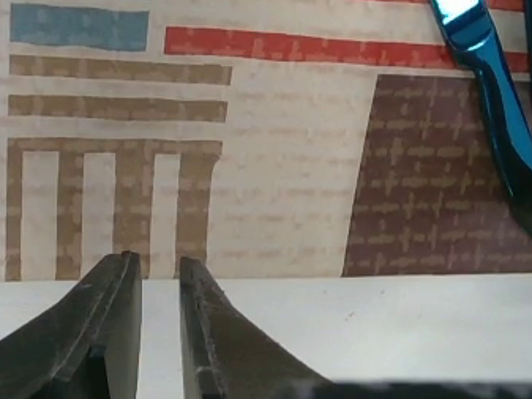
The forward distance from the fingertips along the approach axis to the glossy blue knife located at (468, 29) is 4.6 inches.
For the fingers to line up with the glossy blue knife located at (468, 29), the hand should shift 4.5 inches right.
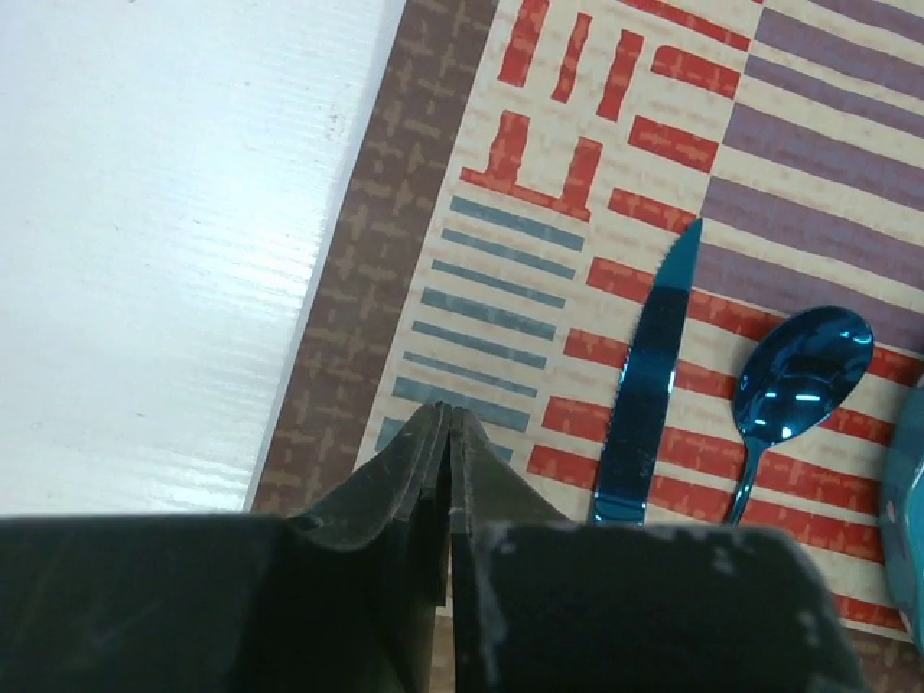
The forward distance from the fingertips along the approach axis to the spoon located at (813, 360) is 1.2 inches.
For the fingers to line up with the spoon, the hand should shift 4.5 inches right.
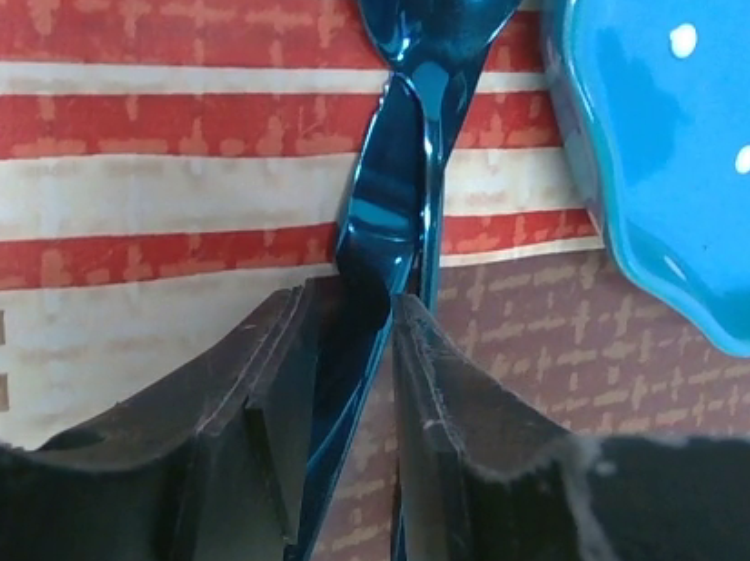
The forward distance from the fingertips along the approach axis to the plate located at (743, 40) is 2.4 inches.
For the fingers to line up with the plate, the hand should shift 3.7 inches right.
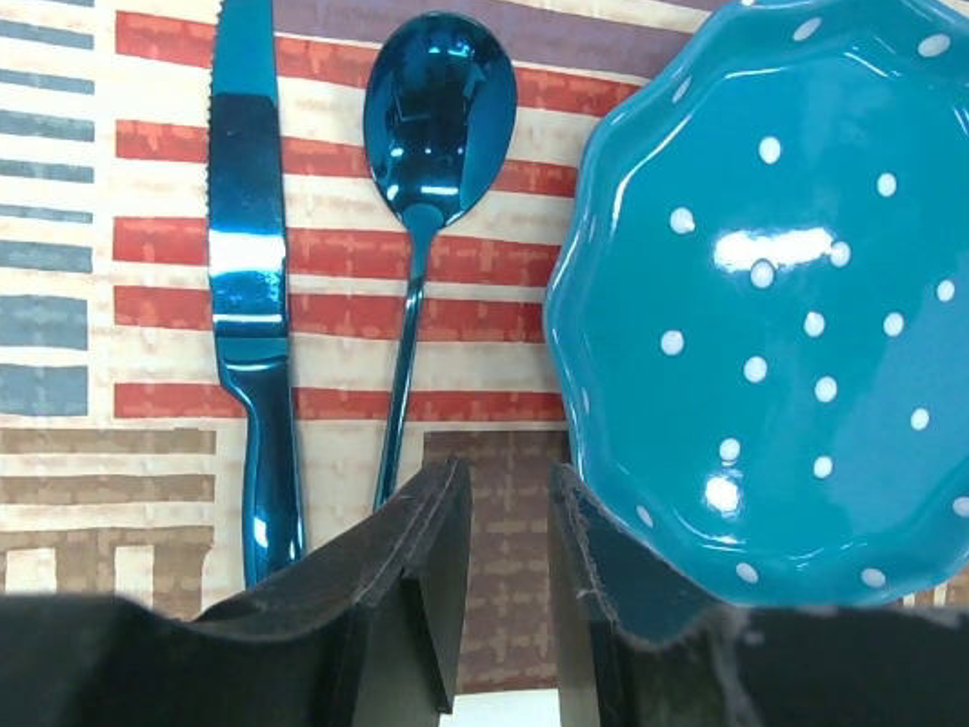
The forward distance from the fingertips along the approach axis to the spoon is 3.4 inches.
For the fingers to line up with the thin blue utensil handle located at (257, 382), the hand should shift 2.8 inches left.
